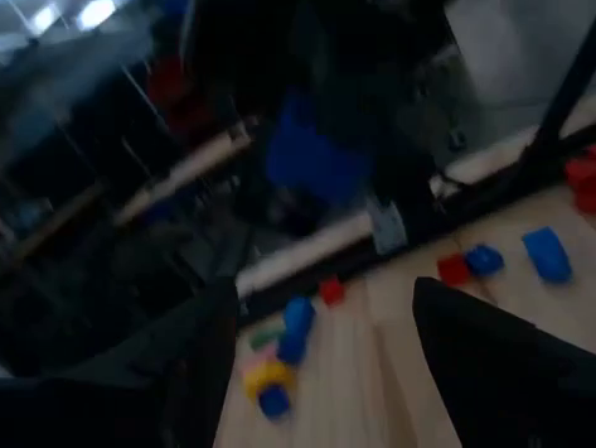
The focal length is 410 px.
Tell me the distance between the camera and the blue block at x=543, y=246. In cm, please. Digits only.
43.1
Compared with the jaws, is the blue block at x=543, y=246 on the left or the right?
right
